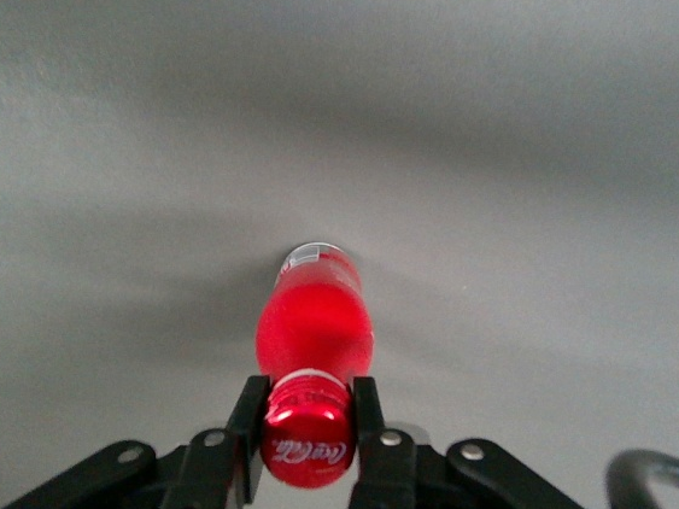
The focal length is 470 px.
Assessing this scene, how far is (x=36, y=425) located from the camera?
12.30 inches

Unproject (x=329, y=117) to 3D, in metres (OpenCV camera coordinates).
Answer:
(-0.006, -0.087, 0.294)

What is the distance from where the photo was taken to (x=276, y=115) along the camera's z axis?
0.957 ft

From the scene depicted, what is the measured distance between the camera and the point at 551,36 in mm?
296

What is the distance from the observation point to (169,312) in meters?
0.31

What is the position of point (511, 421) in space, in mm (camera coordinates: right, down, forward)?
(126, 122, 342)

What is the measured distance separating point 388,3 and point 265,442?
268 millimetres

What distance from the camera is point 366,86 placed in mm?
293

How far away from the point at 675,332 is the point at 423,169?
22.5 centimetres

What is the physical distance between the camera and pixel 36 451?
1.035 ft

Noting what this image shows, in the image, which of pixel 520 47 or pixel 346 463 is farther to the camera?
pixel 520 47

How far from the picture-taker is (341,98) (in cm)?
29.3

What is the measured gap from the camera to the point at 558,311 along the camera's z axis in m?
0.33

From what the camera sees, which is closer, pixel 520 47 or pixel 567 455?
pixel 520 47

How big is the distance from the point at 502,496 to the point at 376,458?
26 mm

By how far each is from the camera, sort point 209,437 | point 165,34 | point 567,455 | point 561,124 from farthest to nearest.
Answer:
point 567,455, point 561,124, point 165,34, point 209,437

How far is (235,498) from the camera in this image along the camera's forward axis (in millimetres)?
106

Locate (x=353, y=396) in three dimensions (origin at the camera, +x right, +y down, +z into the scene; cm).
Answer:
(0.4, 4.3, 14.2)

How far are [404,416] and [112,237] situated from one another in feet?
0.77

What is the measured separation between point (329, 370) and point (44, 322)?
0.24 meters

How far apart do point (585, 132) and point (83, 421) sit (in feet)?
1.28

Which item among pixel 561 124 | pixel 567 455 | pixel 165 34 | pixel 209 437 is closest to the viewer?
pixel 209 437

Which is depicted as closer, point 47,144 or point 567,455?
point 47,144
